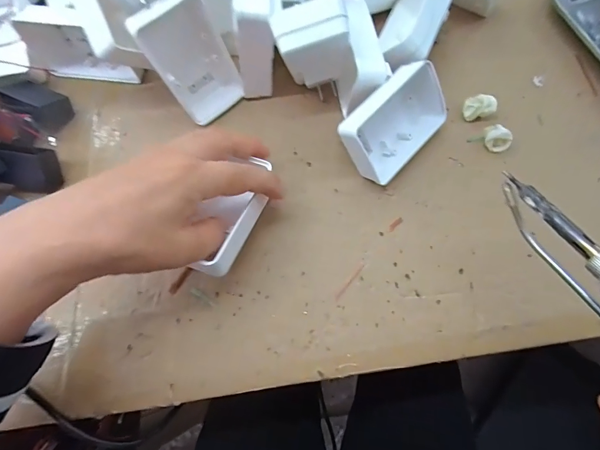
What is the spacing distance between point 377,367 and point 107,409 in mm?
186

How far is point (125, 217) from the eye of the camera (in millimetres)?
184

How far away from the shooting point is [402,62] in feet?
0.91

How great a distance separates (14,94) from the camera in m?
0.33

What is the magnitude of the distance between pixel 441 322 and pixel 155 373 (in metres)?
0.20

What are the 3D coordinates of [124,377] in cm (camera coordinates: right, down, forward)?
(-12.0, 10.6, 25.5)

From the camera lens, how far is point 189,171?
20.2cm

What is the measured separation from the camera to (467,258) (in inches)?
10.29

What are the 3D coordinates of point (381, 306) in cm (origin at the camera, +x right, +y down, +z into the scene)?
(6.1, 6.0, 25.5)

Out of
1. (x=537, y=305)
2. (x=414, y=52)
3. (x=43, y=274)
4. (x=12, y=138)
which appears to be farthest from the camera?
(x=12, y=138)

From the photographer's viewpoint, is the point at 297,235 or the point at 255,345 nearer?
the point at 255,345

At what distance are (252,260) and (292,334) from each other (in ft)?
0.21

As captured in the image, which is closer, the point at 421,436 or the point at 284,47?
the point at 284,47

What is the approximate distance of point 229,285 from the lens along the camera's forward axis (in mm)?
272

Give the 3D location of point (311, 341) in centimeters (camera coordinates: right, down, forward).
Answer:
(0.9, 8.3, 25.1)

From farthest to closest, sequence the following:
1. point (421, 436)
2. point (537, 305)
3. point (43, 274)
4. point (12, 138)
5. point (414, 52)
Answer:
point (421, 436) > point (12, 138) > point (414, 52) > point (537, 305) > point (43, 274)

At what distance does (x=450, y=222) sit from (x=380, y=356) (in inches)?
4.65

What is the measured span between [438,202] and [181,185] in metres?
0.20

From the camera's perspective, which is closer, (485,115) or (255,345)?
(255,345)

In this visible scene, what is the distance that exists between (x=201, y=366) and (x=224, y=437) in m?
0.22

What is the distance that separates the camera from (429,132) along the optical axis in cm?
28.6

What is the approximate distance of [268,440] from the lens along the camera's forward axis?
1.410 feet

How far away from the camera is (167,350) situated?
258 millimetres
